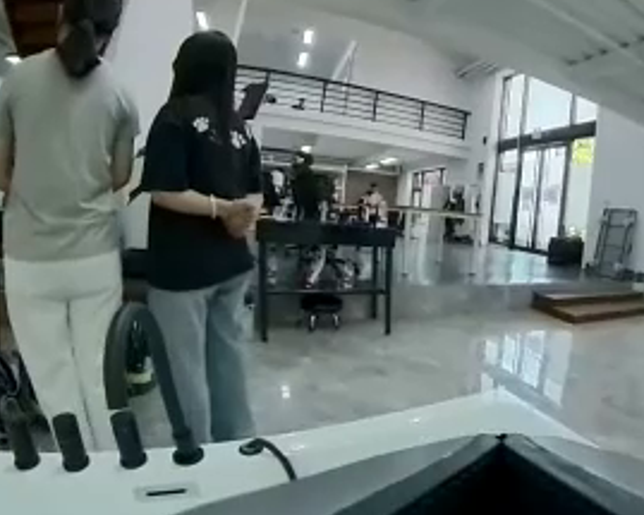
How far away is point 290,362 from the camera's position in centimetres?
237.8

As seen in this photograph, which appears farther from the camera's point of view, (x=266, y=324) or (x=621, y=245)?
(x=621, y=245)

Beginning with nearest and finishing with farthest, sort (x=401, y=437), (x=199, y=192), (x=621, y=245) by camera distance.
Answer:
(x=401, y=437), (x=199, y=192), (x=621, y=245)

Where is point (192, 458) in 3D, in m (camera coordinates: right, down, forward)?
(-0.233, 0.318, 0.595)

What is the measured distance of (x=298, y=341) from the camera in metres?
2.725

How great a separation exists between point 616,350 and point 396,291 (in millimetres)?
1993

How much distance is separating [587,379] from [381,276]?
1.884 meters

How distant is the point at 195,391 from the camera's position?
1.261 meters

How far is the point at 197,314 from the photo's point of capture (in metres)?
1.258

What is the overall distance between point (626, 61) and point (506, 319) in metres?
2.857

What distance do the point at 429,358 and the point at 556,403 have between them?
93.1 centimetres

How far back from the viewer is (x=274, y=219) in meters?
2.564

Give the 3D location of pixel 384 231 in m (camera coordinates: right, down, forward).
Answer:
(0.440, -0.194, 2.664)

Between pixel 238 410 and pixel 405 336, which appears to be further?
pixel 405 336

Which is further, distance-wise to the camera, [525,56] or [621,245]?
[621,245]

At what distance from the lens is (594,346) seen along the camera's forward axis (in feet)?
7.535

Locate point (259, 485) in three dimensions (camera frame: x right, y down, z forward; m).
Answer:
(-0.133, 0.383, 0.609)

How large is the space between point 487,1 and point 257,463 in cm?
334.3

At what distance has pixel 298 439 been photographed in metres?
0.647

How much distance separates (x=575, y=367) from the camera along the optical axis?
1975 mm

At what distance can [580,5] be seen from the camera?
198.9 cm

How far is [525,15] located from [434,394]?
3.110 m

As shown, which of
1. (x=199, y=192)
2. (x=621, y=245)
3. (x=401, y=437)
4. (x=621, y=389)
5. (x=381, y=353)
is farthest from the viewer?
(x=621, y=245)
